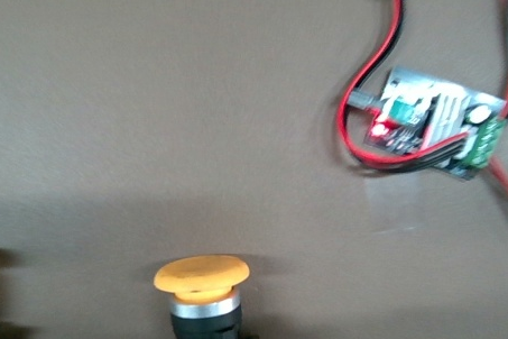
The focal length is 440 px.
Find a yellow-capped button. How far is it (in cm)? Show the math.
Location: (201, 277)
Edge pixels: (154, 284), (249, 273)
Span in pixels = sqrt((249 - 154)**2 + (284 - 273)**2) = 96 px
True span ~ 3.9 cm
Distance from the camera = focal length * true span / span in pixels = 440 * 3.9 / 96 = 17.9 cm
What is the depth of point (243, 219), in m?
0.196
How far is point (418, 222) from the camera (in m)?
0.192
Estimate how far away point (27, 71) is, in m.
0.197
